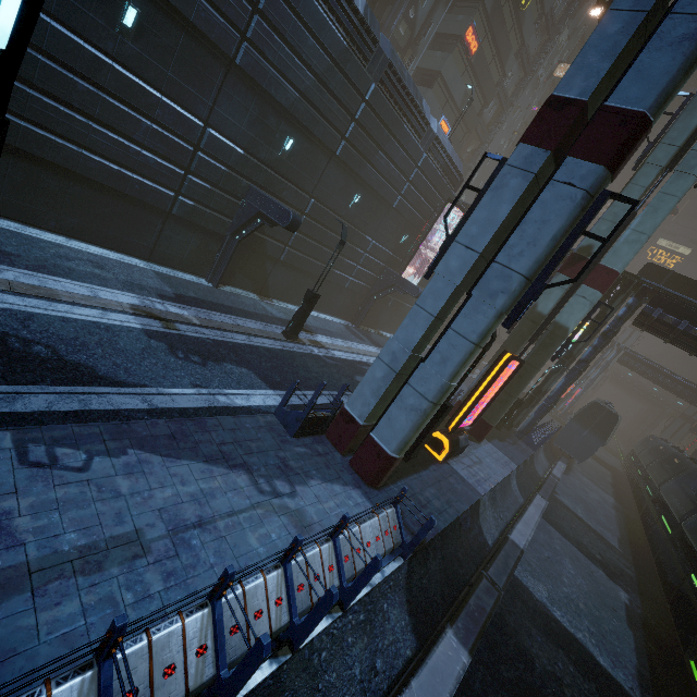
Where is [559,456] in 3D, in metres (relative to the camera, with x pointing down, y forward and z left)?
(9.47, 30.47, -18.42)

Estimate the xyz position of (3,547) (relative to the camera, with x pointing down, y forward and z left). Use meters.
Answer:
(2.44, 4.29, 4.24)

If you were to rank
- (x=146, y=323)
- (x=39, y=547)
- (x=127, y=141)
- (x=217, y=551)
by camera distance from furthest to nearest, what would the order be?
(x=127, y=141) → (x=146, y=323) → (x=217, y=551) → (x=39, y=547)

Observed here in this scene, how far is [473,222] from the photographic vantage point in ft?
27.9

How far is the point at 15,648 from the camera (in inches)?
143

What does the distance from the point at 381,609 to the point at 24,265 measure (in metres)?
12.6

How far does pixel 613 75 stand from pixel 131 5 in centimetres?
1321

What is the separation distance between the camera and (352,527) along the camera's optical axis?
22.2 feet

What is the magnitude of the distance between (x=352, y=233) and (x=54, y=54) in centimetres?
1438

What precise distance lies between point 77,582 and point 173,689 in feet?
5.97

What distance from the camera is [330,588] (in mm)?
4715

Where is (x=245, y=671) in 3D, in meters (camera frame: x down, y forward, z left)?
(3.54, 3.82, 1.13)

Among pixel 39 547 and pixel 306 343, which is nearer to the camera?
pixel 39 547

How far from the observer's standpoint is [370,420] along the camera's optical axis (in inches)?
394

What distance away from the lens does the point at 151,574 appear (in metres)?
4.90

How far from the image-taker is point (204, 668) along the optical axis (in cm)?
400

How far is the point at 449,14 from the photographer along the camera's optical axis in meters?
30.5

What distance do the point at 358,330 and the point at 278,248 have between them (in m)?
9.48

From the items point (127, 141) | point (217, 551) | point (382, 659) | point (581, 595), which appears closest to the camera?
point (217, 551)

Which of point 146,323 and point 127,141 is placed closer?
point 146,323

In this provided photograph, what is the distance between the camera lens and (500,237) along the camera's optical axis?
852 centimetres

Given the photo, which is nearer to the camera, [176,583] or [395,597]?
[176,583]

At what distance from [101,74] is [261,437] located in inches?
477
